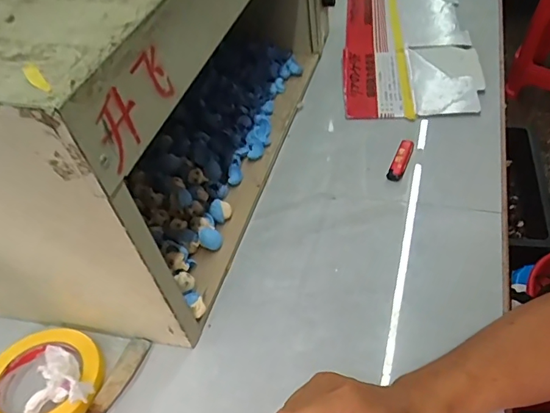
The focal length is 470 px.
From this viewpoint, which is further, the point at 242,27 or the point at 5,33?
the point at 242,27

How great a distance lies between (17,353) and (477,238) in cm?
51.1

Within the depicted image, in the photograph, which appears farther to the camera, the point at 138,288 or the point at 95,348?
the point at 95,348

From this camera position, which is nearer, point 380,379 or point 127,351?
point 380,379

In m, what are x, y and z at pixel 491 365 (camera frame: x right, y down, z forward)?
(0.186, 0.136, 0.370)

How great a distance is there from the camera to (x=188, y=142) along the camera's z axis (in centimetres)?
66.3

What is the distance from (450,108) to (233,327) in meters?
0.461

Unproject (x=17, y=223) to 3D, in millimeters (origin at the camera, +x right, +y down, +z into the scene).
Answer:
(-196, 17, 409)

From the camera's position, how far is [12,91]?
32.0 cm

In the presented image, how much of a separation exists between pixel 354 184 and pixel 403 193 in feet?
0.224

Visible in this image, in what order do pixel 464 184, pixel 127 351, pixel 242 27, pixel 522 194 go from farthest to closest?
pixel 522 194 → pixel 242 27 → pixel 464 184 → pixel 127 351

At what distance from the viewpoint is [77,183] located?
348 millimetres

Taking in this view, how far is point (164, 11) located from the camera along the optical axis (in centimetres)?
39.9

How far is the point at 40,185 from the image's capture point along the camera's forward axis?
1.184 ft

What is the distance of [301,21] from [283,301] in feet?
1.595

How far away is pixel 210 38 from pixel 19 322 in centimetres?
35.9

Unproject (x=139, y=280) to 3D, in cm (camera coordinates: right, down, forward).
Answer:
(-11.2, 6.5, 42.0)

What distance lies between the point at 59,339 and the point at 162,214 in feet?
0.572

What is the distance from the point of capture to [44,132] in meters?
0.321

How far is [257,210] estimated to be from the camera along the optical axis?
61.7cm

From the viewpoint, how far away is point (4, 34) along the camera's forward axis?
372mm

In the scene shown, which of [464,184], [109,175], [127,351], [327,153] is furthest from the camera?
[327,153]

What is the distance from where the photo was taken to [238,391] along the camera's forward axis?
0.446 metres
